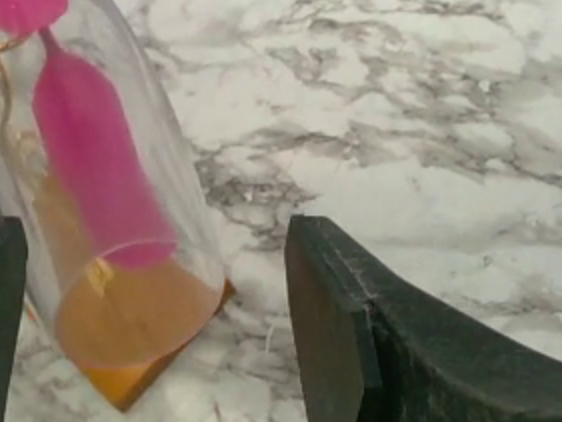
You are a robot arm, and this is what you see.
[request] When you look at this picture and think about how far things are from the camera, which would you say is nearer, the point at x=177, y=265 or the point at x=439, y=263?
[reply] point at x=177, y=265
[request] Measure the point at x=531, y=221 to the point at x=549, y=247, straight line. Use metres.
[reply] 0.022
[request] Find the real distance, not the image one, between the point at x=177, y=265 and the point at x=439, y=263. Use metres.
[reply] 0.399
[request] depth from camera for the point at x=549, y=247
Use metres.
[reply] 0.560
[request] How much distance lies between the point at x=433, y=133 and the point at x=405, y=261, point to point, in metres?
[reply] 0.110
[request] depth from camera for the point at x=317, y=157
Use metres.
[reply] 0.637
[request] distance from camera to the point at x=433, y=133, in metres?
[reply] 0.624
